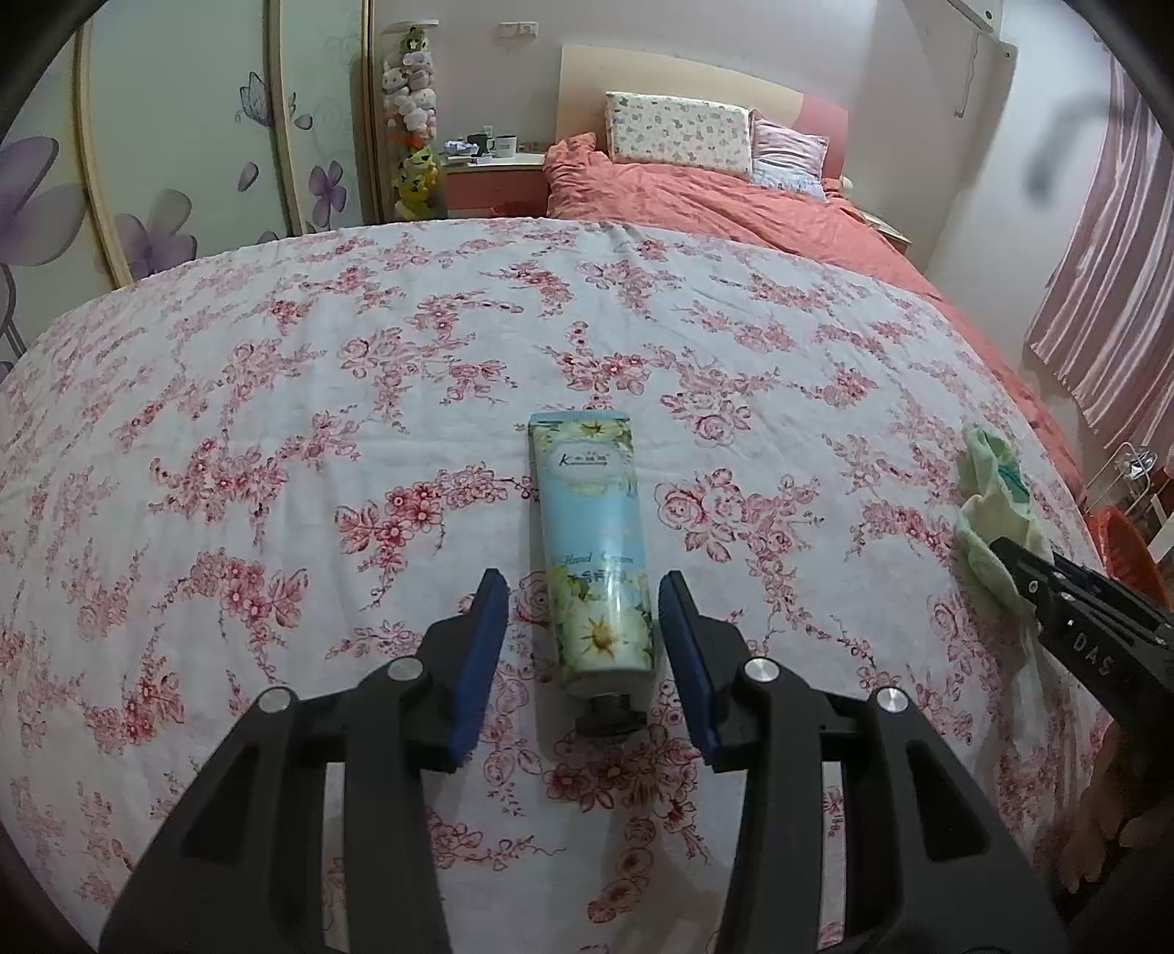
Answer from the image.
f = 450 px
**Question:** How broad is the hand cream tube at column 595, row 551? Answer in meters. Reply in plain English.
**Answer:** The hand cream tube at column 595, row 551 measures 0.027 meters across.

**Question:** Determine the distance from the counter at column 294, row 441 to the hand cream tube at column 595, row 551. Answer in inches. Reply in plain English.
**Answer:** From the counter at column 294, row 441 to the hand cream tube at column 595, row 551 it is 5.1 inches.

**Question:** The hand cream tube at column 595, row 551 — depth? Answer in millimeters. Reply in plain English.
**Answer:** The hand cream tube at column 595, row 551 sits 121 millimeters from the camera.

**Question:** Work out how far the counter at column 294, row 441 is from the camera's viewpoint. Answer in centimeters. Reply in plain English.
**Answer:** The z-distance from the camera to the counter at column 294, row 441 is 15.4 centimeters.

